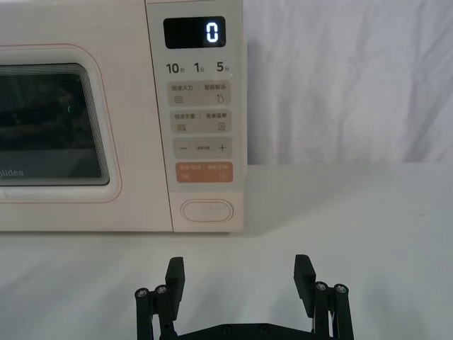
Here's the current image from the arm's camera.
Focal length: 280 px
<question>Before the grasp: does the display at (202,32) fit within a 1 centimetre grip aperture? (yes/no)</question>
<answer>no</answer>
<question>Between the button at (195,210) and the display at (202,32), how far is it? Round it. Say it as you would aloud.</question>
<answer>eighteen centimetres</answer>
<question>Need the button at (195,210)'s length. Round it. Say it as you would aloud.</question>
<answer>six centimetres</answer>
